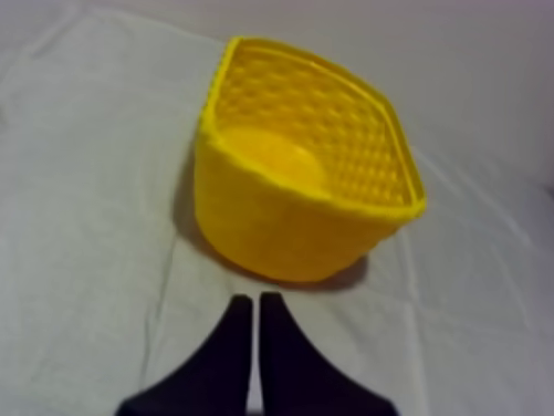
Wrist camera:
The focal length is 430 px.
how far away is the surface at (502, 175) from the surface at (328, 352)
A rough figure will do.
Straight-line distance, the surface at (328, 352) to the surface at (502, 175): 539 millimetres.
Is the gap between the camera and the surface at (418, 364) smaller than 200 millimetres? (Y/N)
N
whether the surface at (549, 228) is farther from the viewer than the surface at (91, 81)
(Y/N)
Y
